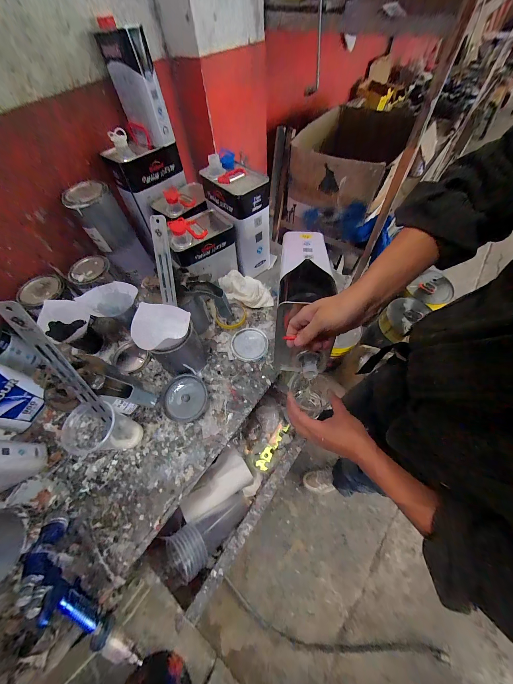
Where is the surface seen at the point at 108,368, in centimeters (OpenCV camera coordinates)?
(-30.3, 5.3, 46.5)

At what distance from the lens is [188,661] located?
0.84 m

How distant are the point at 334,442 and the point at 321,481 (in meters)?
0.92

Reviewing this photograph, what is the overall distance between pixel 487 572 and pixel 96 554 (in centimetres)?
55.7

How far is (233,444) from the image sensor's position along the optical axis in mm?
549

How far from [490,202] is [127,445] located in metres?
0.68

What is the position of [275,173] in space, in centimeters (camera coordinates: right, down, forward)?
(7.9, -70.9, 95.6)

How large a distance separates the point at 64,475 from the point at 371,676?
52.86 inches

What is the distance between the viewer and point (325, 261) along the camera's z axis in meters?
0.47

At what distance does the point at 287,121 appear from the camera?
3.409 feet

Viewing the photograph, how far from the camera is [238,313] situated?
0.65m

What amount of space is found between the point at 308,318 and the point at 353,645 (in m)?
1.37

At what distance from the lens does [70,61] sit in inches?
17.93

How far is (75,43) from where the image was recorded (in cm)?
44.8

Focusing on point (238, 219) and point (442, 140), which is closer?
point (238, 219)

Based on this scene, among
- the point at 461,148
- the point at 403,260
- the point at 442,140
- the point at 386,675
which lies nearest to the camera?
the point at 403,260

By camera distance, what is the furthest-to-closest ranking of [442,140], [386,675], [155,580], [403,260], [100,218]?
[442,140]
[386,675]
[100,218]
[155,580]
[403,260]

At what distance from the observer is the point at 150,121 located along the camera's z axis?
0.54 meters

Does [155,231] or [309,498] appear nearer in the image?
[155,231]

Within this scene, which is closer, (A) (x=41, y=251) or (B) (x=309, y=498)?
(A) (x=41, y=251)

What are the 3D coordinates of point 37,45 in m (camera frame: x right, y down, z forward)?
(-0.403, -0.546, 0.417)

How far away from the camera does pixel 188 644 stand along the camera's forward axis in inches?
34.13

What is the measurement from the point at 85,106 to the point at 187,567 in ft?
3.23
